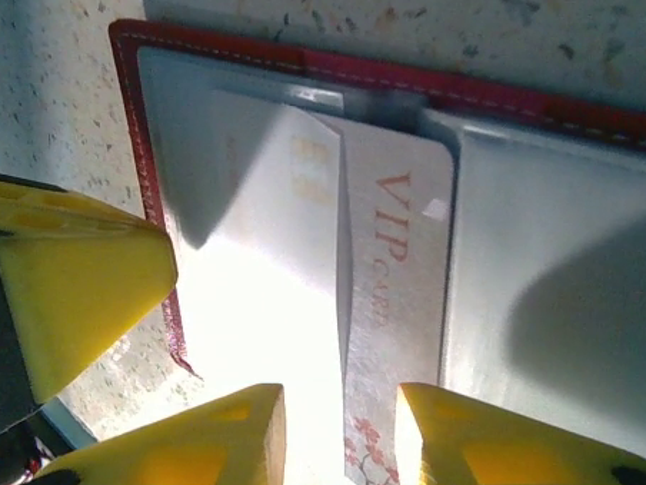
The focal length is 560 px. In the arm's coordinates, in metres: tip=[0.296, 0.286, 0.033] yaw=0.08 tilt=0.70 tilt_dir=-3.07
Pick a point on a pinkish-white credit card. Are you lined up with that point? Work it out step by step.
Pinkish-white credit card: at (398, 285)
Spot straight below the gripper: (402, 353)
Gap right in the picture ≈ -0.001 m
Gap up in the picture ≈ 0.015 m
Picture right, in the arm's axes = (cos(yaw), sin(yaw)) = (cos(0.08), sin(0.08)) = (0.997, 0.080)
Picture up, in the arm's axes = (-sin(yaw), cos(yaw)) = (-0.080, 0.997)
Move = gap right · picture right + gap up · picture up = -0.001 · (0.997, 0.080) + 0.015 · (-0.080, 0.997) = (-0.002, 0.015) m
Goal = tip + move = (0.296, 0.286) + (-0.002, 0.015) = (0.294, 0.301) m
Length of the move = √((-0.002)² + 0.015²) = 0.015 m
Lined up (within 0.02 m)? 0.015 < 0.02, so yes
